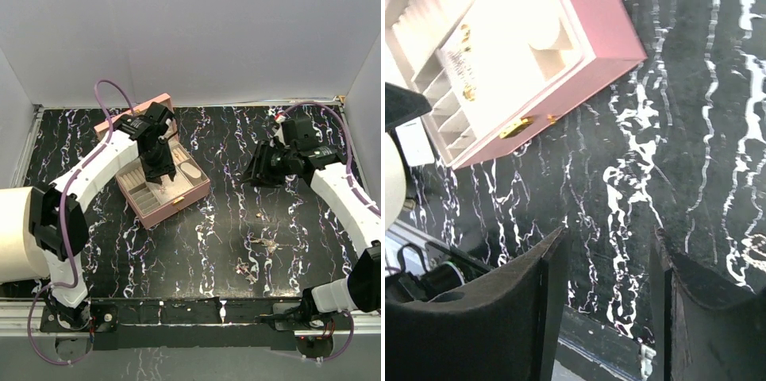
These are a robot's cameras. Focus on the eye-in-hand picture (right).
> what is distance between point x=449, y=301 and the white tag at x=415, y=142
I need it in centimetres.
57.0 centimeters
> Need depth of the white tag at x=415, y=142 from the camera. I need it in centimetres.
58.7 centimeters
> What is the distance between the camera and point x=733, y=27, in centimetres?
24.3 centimeters
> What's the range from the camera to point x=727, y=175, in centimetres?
27.9 centimeters
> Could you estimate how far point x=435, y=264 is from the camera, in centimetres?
68.3 centimeters
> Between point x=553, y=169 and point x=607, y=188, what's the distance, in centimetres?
7.7 centimeters
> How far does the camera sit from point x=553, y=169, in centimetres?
41.3 centimeters
